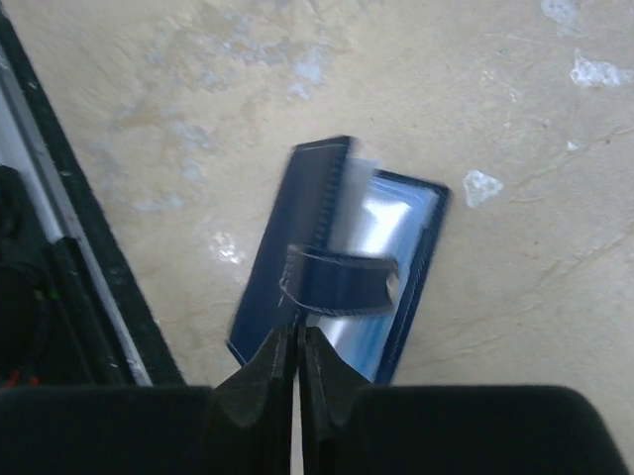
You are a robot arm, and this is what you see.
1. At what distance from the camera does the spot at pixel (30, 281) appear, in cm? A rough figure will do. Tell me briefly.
Depth: 24 centimeters.
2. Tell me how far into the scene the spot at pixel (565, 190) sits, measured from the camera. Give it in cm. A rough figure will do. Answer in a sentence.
That's 19 centimeters.
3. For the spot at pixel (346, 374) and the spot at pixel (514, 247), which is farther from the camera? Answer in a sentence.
The spot at pixel (514, 247) is farther.
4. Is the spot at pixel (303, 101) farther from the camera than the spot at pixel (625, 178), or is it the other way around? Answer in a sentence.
The spot at pixel (303, 101) is deeper.
